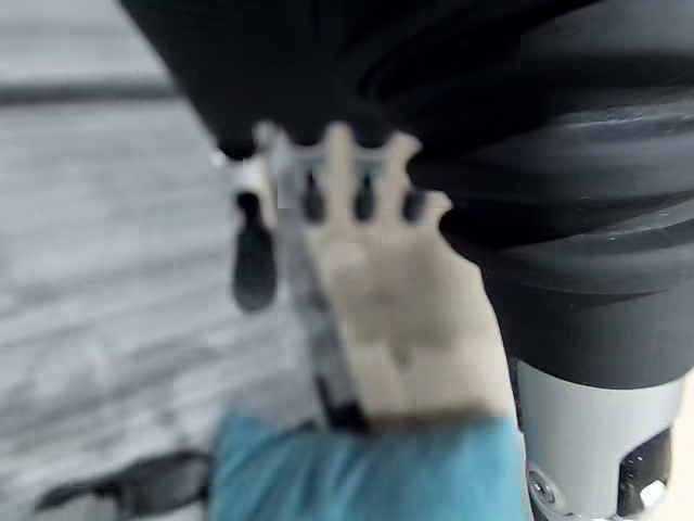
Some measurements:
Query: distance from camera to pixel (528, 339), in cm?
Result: Maybe 11.3 centimetres.
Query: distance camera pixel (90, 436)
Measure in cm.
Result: 55.4 centimetres from the camera.
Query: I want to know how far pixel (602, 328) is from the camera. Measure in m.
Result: I'd estimate 0.096 metres.
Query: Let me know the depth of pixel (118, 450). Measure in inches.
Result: Estimated at 22.2 inches.
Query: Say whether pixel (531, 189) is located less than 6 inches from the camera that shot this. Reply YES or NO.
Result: YES
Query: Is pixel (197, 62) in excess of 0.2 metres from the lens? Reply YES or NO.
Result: NO
